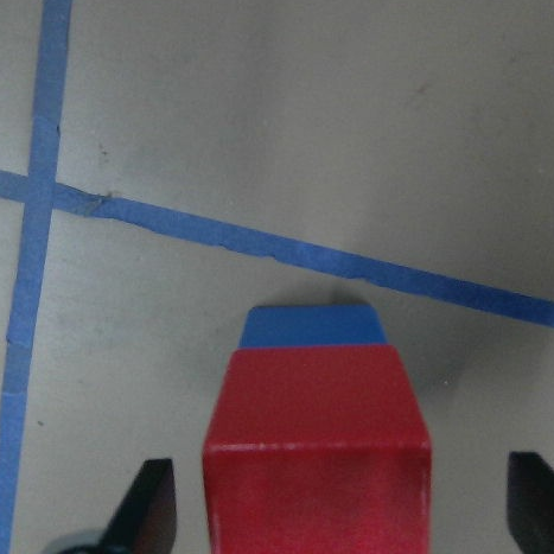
Looking at the wrist camera feed, what's the up/down separation between the red block at <318, 446> and the gripper's pointing line?
(A) down 1 inch
(B) up 1 inch
Answer:
(B)
What is the current distance between the fingertips and the blue block at <313, 325>?
(A) 1 inch
(B) 2 inches
Answer:
(B)
